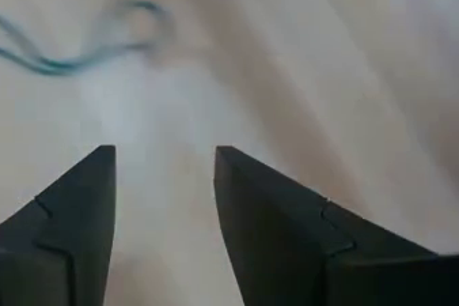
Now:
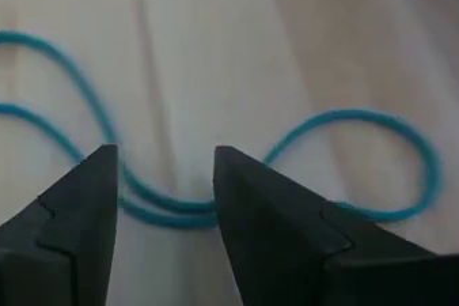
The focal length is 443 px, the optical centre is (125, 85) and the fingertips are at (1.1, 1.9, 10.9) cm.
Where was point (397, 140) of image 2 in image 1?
[156, 15]
